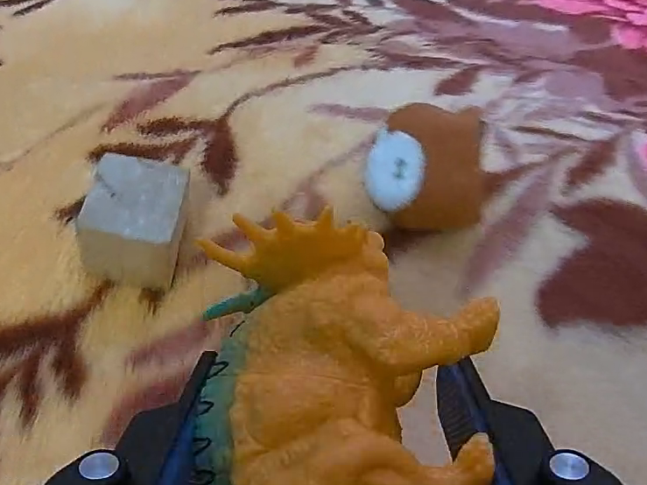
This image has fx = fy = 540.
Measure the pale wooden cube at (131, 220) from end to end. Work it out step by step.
Actual size ≈ 4.7 cm
Endpoints: (116, 284), (146, 158)
Size in pixels = sqrt((146 - 116)^2 + (284 - 158)^2) = 130 px
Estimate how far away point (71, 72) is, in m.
0.303
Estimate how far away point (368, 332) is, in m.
0.089
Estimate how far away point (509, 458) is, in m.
0.079
